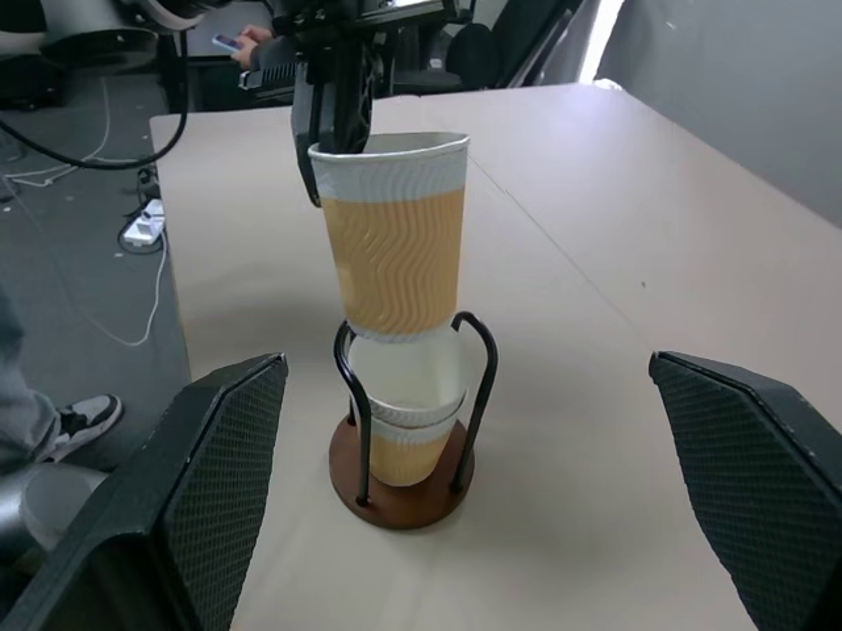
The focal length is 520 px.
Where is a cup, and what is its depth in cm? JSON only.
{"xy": [392, 197], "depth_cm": 20.5}
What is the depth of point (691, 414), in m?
0.089
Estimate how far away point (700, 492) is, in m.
0.086
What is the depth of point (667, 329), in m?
0.500
